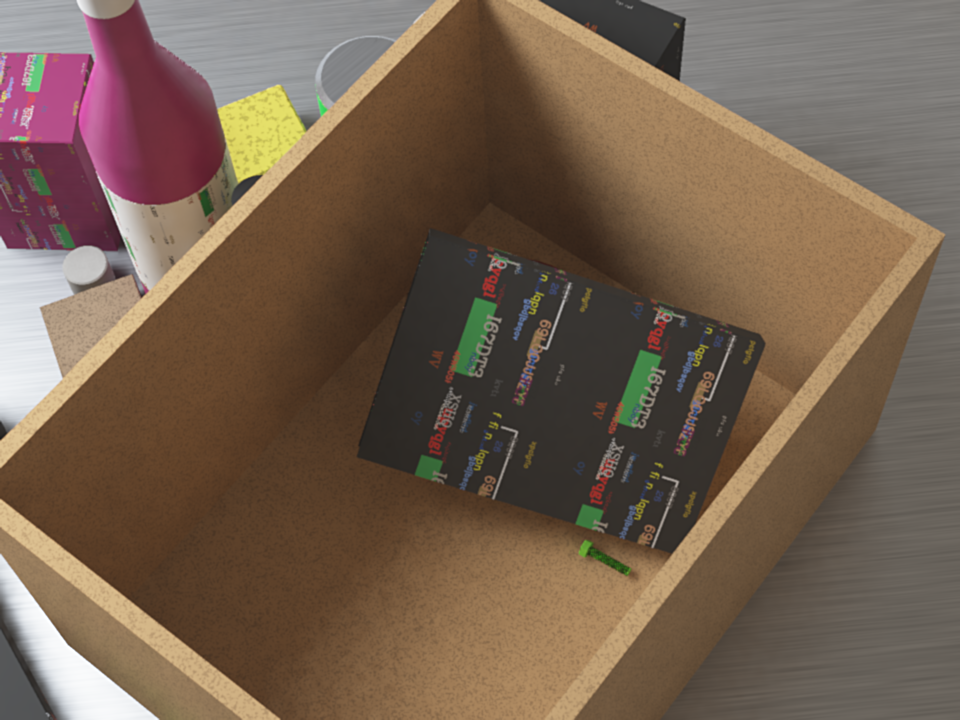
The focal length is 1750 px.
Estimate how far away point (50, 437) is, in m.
0.857
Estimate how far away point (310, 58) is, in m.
1.223
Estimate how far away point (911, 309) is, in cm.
91.9
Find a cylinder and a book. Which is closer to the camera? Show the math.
Cylinder: pixel (87, 269), depth ≈ 111.8 cm
Book: pixel (558, 393), depth ≈ 98.6 cm
Comparison: 98.6 < 111.8
Closer to the camera: book
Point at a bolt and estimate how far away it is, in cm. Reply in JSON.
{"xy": [603, 558], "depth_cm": 102.5}
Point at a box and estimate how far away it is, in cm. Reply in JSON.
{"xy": [49, 157], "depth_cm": 105.9}
